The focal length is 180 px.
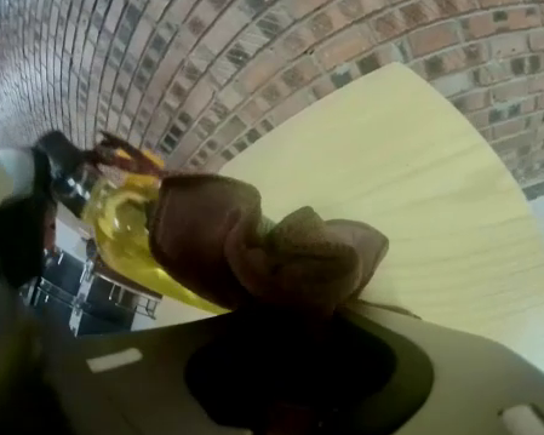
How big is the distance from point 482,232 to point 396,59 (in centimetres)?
40.5

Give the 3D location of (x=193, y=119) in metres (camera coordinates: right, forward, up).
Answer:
(-0.253, 0.522, 0.295)

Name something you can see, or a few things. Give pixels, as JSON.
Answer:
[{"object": "bunched brown cloth", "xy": [272, 249]}, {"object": "bottle", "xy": [121, 229]}]

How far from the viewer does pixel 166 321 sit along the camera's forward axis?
35.5 centimetres

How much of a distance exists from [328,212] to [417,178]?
0.300ft

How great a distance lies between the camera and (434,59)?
209mm

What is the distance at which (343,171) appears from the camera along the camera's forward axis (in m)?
0.196

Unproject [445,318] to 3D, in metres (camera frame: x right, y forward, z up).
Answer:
(0.096, 0.069, -0.061)

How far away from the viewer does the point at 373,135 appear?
189 mm

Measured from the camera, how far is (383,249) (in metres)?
0.119

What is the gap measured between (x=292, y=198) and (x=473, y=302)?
0.701 ft

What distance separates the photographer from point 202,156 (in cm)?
65.1

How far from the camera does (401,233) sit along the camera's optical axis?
0.375 ft

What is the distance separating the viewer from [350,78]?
318 millimetres

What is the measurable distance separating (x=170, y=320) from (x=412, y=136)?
0.506m

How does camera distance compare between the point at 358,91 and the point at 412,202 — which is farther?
the point at 358,91

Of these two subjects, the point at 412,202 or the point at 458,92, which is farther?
the point at 458,92

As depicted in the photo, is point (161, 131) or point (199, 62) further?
point (161, 131)
